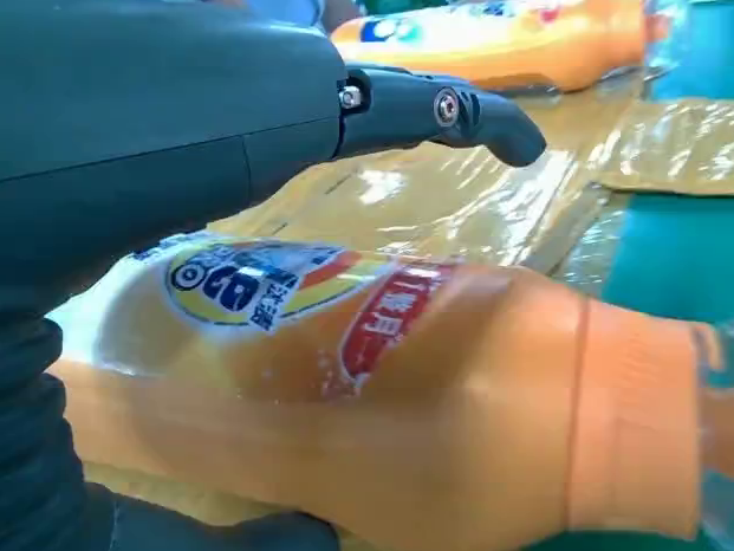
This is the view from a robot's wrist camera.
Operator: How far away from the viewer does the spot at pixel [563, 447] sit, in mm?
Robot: ~95 millimeters.
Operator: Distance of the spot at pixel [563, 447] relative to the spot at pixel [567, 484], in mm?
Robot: ~7 millimeters.
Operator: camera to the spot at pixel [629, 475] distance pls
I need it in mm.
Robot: ~93 millimeters.
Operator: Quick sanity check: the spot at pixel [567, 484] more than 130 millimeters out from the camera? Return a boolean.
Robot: False
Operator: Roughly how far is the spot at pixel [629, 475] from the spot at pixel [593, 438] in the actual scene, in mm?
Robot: ~10 millimeters.
